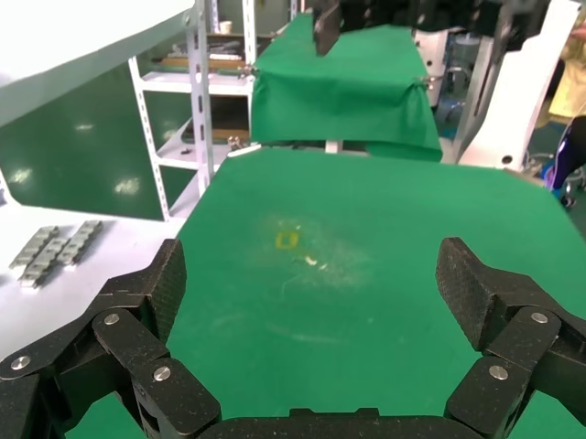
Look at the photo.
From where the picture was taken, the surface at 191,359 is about 411 mm away.
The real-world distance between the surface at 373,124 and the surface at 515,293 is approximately 1382 mm.
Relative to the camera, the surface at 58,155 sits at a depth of 2506 mm.
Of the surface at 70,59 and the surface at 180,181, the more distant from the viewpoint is the surface at 180,181.
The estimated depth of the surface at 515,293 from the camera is 119 mm.
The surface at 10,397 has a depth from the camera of 81 mm.
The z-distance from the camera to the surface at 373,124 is 1435 mm.
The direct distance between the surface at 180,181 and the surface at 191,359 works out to 1914 mm.
